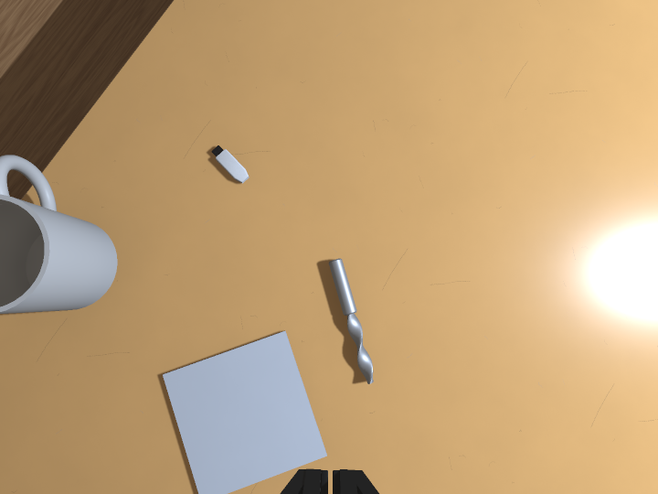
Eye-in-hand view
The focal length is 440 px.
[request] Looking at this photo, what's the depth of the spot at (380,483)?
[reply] 0.334 m
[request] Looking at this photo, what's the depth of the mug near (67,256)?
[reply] 0.279 m
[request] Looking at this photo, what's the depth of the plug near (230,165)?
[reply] 0.353 m
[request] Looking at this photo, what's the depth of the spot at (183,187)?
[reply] 0.356 m
